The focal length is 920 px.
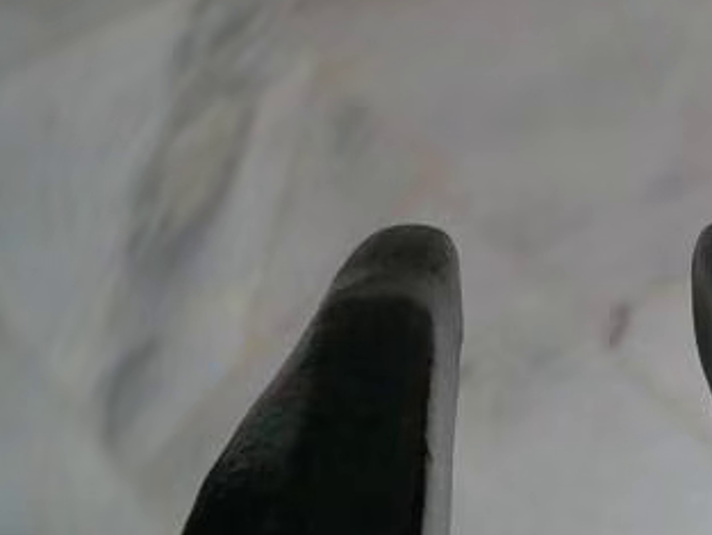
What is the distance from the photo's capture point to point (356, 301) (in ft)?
0.241

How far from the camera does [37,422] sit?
73.4cm

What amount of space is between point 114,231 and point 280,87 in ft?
0.576

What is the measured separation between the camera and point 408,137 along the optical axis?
29.01 inches

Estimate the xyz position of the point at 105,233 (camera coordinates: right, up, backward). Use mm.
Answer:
(-198, 29, -759)

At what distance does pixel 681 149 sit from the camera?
0.713 meters

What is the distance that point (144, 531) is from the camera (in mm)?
700

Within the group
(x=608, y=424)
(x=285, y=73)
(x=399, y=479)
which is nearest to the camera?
(x=399, y=479)

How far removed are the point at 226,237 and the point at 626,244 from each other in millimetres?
309

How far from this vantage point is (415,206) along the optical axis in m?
0.714

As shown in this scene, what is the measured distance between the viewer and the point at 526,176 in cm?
71.2

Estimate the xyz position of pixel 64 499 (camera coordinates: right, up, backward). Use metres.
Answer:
(-0.213, -0.169, -0.717)

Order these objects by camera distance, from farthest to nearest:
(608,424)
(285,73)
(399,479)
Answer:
(285,73) > (608,424) > (399,479)

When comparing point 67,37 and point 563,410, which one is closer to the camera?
point 563,410

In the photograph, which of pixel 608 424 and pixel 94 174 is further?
pixel 94 174

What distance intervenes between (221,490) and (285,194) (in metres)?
0.677

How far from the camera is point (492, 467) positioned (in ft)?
2.157

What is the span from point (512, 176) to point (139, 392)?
32.8 centimetres

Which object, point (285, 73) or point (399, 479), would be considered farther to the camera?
point (285, 73)

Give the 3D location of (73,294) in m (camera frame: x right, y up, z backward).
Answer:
(-0.219, -0.020, -0.751)

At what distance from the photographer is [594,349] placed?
0.660 m

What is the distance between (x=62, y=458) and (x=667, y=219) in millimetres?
490

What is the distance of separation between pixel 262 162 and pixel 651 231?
311 mm
